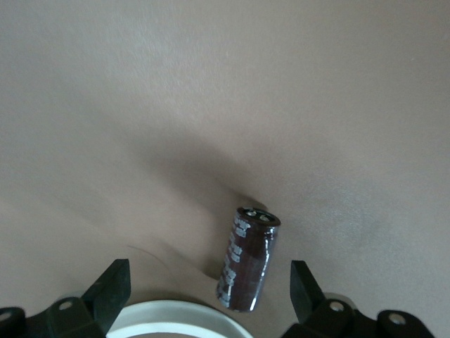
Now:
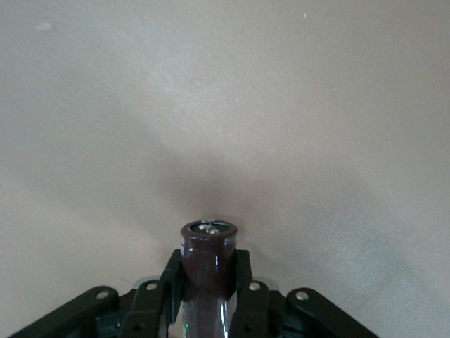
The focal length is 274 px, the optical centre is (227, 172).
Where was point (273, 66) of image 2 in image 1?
[261, 14]
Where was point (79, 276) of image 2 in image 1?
[84, 249]
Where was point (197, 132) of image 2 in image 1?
[189, 90]
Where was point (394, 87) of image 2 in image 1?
[382, 27]
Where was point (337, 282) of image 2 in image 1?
[337, 225]
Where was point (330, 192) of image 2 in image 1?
[325, 139]
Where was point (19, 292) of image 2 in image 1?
[25, 272]
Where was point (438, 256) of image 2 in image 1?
[428, 190]
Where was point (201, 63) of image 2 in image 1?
[186, 16]
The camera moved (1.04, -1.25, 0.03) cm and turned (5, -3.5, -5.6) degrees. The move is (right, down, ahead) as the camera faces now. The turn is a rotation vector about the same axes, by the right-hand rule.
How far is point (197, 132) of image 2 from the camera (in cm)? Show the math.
In image 1: (189, 90)
Lens distortion: small
Without the rotation = (189, 90) rotated by (-5, 3.5, 5.6) degrees = (213, 113)
Shift in y = 113 − 132 = -19 px
Pixels from centre = 113 − 172 = -59 px
Depth = (focal length × move down − pixels from centre × move ahead) ÷ shift = (274 × (-1.25) − (-59) × 0.03) ÷ (-19) = (-342.5 − (-1.77)) ÷ (-19) = -340.73 ÷ (-19) = 17.9 cm
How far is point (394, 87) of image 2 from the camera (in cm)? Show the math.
In image 1: (382, 27)
Lens distortion: small
Without the rotation = (382, 27) rotated by (-5, 3.5, 5.6) degrees = (411, 68)
Shift in y = 68 − 87 = -19 px
Pixels from centre = 68 − 172 = -104 px
Depth = (focal length × move down − pixels from centre × move ahead) ÷ shift = (274 × (-1.25) − (-104) × 0.03) ÷ (-19) = (-342.5 − (-3.12)) ÷ (-19) = -339.38 ÷ (-19) = 17.9 cm
